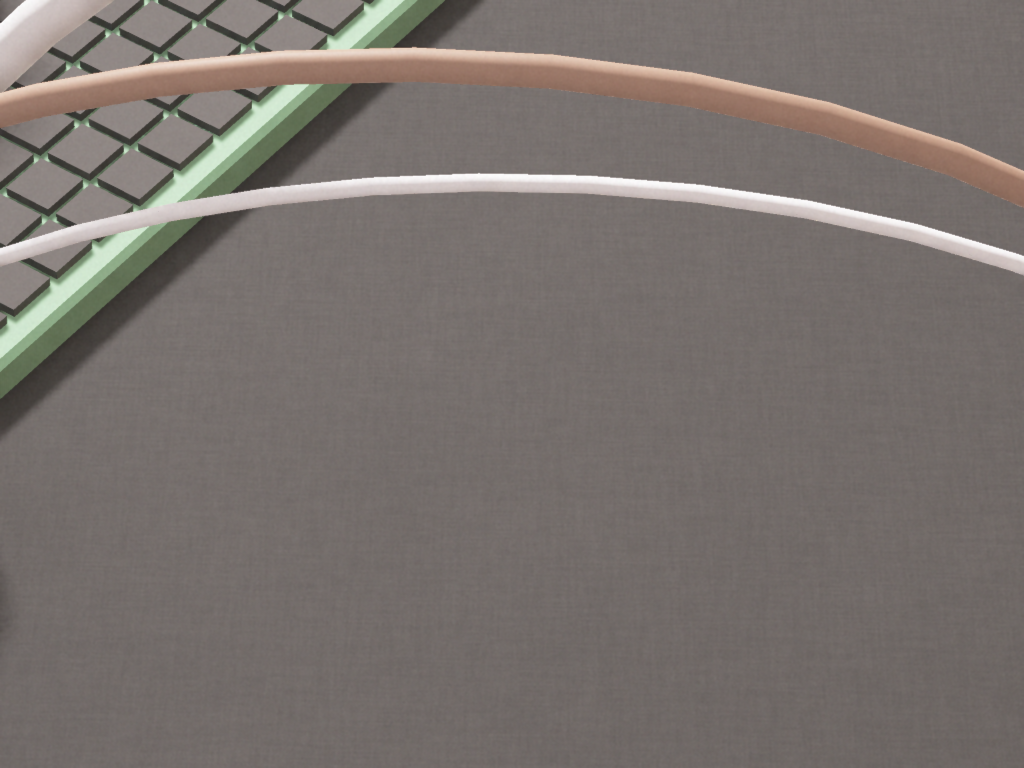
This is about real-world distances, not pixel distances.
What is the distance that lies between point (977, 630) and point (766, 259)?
0.153 meters

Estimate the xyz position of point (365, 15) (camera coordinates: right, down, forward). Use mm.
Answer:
(-46, -115, 1172)

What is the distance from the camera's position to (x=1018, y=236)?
1126 millimetres

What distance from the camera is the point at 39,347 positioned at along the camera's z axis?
1076 millimetres

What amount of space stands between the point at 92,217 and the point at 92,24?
0.087 m

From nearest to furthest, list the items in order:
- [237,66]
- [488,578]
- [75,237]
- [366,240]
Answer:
[237,66] < [75,237] < [488,578] < [366,240]

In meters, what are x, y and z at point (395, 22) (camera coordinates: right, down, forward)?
(-0.036, -0.113, 1.174)

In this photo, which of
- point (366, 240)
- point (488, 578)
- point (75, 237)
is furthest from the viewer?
point (366, 240)

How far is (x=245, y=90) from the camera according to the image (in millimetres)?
1142

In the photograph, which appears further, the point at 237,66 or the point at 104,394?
the point at 104,394

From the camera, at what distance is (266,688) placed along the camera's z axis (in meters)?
1.000

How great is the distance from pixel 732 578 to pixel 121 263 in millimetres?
206

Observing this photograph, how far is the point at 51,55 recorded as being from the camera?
1152 mm

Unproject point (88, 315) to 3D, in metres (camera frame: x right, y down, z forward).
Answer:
(-0.123, -0.020, 1.092)

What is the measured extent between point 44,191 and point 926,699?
1.000 feet

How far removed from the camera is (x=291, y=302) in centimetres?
110.2

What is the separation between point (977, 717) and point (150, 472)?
24.0cm

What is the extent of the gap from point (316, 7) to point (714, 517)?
0.230m

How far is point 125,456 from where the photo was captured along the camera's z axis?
3.471 ft

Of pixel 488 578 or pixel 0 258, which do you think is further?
pixel 488 578

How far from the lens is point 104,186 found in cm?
111.4

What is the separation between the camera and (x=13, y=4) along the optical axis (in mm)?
1168
